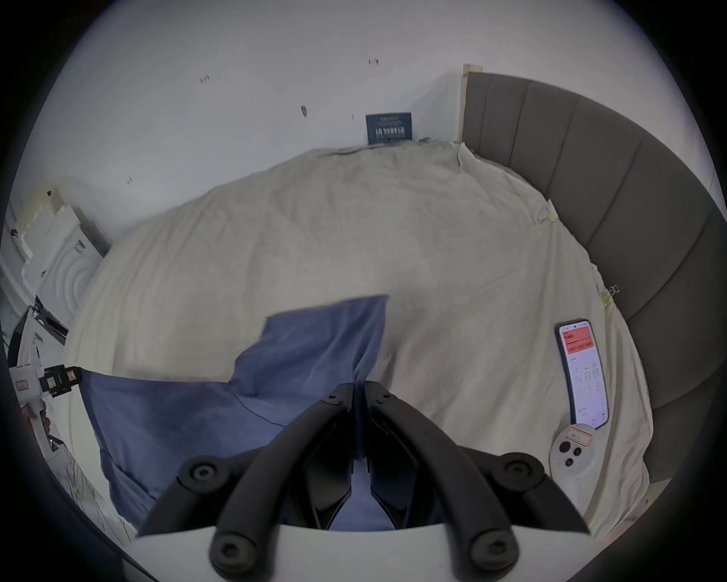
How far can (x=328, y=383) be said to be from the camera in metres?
0.214

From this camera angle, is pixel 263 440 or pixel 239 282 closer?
pixel 263 440

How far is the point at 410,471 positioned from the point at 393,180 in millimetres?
513

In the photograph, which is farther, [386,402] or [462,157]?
[462,157]

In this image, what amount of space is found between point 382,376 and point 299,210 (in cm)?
37.4

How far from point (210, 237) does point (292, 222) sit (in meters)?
0.244

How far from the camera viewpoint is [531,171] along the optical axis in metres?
0.349

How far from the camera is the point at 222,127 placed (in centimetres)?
54.9

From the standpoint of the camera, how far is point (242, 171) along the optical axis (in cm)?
71.8

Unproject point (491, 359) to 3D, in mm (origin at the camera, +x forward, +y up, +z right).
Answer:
(212, -78, 147)

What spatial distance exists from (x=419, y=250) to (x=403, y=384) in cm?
19.6

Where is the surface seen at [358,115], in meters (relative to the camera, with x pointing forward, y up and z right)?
(0.628, 0.653, -0.020)

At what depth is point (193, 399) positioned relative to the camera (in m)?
0.213

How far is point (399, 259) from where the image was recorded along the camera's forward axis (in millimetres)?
311

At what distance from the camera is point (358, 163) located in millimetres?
560

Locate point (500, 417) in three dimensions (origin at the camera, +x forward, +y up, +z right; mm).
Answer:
(177, -136, 148)

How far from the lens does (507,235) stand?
30.8 centimetres

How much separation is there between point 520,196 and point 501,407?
427 mm

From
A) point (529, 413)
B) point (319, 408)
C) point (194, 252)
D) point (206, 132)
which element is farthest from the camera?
point (206, 132)

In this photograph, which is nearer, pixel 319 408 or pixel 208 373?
pixel 319 408

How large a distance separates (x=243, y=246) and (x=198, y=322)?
176mm

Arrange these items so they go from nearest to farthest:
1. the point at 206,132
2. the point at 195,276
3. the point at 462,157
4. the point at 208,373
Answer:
1. the point at 208,373
2. the point at 195,276
3. the point at 462,157
4. the point at 206,132

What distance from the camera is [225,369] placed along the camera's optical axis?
0.246 m
